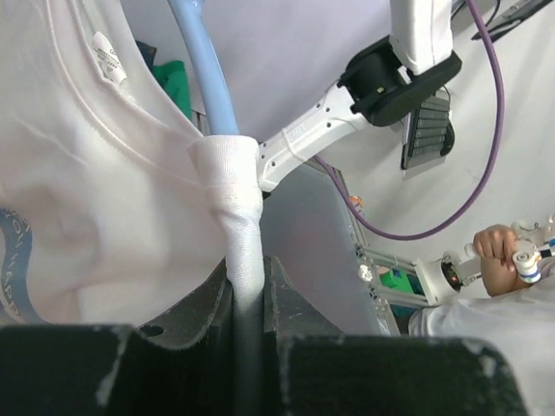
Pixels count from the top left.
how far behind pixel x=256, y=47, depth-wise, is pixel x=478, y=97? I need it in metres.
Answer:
0.307 m
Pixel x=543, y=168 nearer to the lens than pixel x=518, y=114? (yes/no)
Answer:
no
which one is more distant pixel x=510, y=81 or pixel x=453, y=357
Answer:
pixel x=510, y=81
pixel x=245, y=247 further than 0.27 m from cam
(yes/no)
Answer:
no
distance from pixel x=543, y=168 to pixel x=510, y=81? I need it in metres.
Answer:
0.542 m
